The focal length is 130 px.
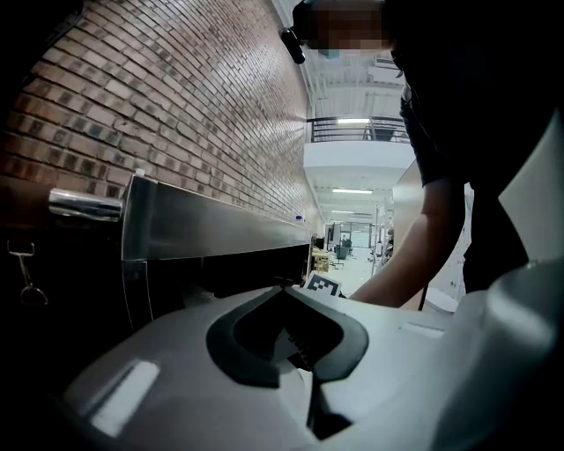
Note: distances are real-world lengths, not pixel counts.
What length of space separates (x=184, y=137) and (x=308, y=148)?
8.979ft

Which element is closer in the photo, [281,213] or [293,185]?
[281,213]

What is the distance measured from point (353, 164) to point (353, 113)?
8.908ft

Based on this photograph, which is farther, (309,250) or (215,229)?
(309,250)

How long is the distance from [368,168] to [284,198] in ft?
6.39

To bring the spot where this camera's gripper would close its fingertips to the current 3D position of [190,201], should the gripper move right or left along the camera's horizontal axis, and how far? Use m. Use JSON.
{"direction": "left", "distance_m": 0.113}

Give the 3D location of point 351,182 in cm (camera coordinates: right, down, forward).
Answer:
(182.0, -107.4, 314.2)

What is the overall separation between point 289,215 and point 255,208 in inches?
39.69

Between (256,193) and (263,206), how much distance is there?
0.615ft

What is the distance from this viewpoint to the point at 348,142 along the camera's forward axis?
2.35 m

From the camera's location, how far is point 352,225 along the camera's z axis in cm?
483.9

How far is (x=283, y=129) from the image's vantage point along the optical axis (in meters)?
1.57

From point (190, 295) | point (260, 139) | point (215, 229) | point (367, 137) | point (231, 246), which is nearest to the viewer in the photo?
point (215, 229)

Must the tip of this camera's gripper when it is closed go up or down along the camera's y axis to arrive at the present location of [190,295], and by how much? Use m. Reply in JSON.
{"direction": "down", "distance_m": 0.177}

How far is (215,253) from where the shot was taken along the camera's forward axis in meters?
0.17

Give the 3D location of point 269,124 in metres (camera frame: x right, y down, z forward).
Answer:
(-0.124, -1.051, 1.210)

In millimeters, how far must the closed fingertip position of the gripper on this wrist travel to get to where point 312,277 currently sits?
147

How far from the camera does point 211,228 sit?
16.6 cm

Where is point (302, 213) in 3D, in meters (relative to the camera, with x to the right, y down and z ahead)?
(0.483, -0.233, 2.930)

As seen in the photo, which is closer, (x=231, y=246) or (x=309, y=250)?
(x=231, y=246)

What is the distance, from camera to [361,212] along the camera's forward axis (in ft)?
14.97

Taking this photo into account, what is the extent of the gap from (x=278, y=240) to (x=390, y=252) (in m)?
2.22

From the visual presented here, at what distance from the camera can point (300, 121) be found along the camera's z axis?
2.38 m

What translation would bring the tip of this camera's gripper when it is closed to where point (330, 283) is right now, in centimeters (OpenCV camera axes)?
(8.5, 5.7, 11.8)

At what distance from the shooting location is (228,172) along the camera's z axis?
0.80m

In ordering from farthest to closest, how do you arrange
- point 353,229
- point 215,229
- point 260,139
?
1. point 353,229
2. point 260,139
3. point 215,229

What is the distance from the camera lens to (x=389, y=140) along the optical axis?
2178mm
